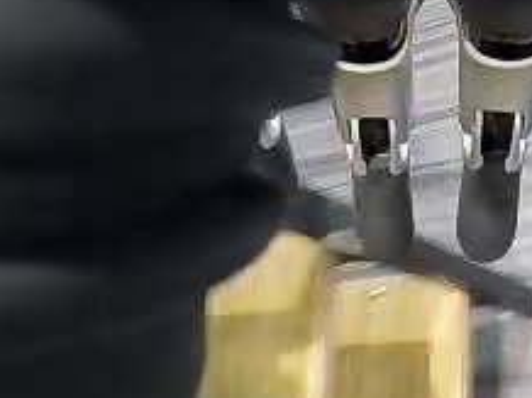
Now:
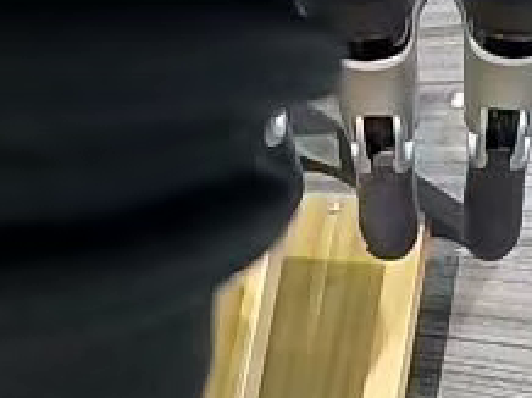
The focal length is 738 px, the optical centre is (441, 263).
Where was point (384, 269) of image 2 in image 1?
[430, 343]
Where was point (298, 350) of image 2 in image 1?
out of view
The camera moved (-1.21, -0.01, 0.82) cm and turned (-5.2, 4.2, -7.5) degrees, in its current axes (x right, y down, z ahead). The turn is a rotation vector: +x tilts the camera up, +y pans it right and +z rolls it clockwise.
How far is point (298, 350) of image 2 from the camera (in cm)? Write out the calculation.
Same point in image 1: out of view, so can't triangulate
Depth by eye ≈ 58.2 cm
